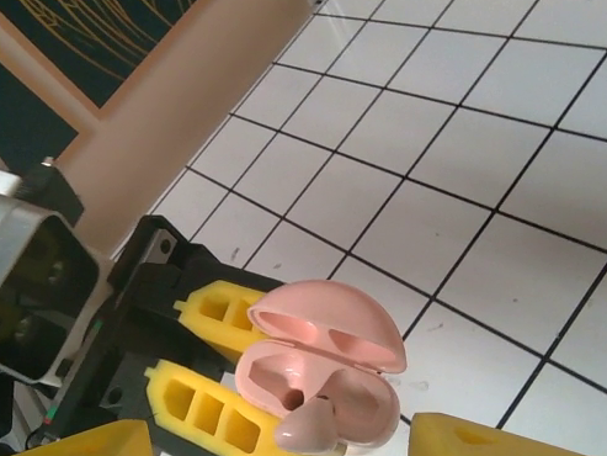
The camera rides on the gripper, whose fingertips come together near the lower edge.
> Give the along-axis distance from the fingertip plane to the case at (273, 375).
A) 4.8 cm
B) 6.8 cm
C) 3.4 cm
A
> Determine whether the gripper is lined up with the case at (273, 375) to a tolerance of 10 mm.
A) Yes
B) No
B
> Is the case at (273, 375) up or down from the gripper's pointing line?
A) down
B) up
A
